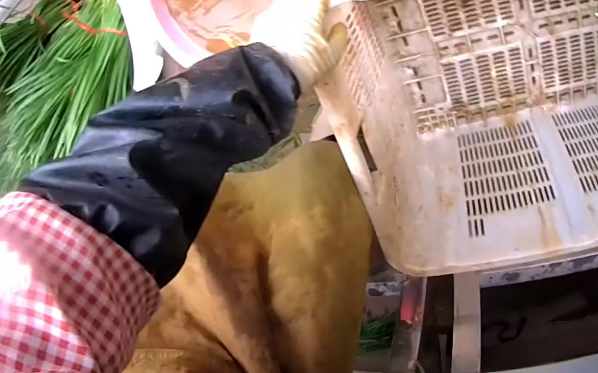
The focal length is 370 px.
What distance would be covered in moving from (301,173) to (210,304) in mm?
205

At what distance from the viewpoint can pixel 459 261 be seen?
563 millimetres

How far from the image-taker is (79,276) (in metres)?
0.164

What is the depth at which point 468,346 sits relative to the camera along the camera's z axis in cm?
54.2

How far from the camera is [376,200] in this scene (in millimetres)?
511

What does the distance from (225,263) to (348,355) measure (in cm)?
18.8

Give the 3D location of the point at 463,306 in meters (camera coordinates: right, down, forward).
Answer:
(0.305, 0.224, 0.605)

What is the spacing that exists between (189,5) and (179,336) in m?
0.592

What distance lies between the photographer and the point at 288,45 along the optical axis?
0.320 meters

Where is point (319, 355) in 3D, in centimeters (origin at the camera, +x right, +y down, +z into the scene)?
(2.6, 18.6, 37.6)

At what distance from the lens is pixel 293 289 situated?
40.6 cm

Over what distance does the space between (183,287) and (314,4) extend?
36.2 cm

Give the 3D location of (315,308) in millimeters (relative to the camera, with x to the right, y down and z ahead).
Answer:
(20, 137, 396)

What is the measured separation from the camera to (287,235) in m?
0.452

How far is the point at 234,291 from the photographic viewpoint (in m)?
0.398

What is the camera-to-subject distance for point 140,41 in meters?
0.649

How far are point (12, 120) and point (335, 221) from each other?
82.4cm
